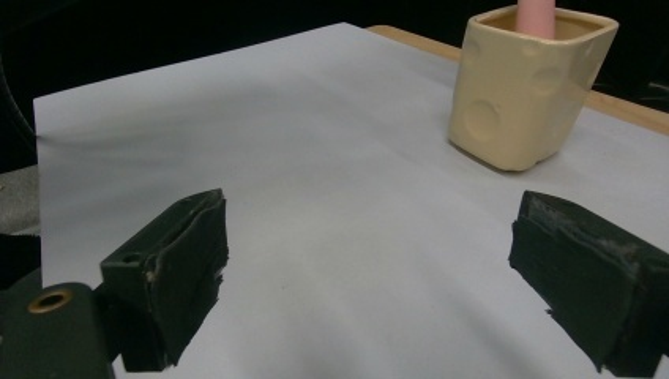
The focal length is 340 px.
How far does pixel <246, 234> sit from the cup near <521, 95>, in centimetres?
Roughly 21.8 cm in a straight line.
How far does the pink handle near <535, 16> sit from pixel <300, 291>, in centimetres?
Roughly 27.3 cm in a straight line.
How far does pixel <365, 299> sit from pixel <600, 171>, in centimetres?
Roughly 23.3 cm in a straight line.
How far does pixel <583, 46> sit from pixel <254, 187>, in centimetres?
Roughly 25.4 cm in a straight line.
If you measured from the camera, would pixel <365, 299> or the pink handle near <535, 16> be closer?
Pixel <365, 299> is nearer.
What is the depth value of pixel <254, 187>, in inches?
Roughly 11.4 in.
